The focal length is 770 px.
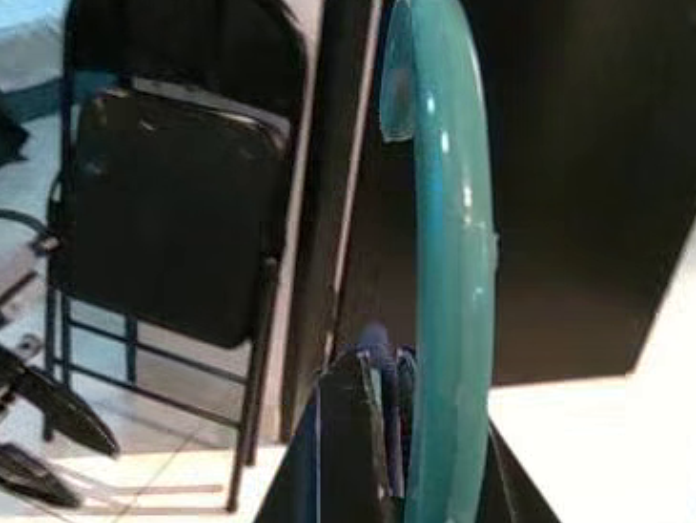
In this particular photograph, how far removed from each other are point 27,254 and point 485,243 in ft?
1.439

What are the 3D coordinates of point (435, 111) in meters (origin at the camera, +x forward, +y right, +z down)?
(0.066, 0.007, -0.013)

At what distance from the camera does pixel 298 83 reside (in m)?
1.103

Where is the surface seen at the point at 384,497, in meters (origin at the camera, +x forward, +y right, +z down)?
(0.075, 0.003, 0.023)

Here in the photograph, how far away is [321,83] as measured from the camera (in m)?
1.134

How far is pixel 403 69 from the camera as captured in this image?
0.079 metres

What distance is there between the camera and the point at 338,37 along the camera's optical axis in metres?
1.102

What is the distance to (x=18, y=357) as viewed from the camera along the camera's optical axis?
1.463ft

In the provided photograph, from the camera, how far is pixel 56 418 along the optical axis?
17.91 inches

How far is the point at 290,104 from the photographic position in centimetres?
111.6

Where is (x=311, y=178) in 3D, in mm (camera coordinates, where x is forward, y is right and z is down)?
(1207, -59, -133)

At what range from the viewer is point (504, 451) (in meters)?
0.084

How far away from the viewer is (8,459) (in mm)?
426
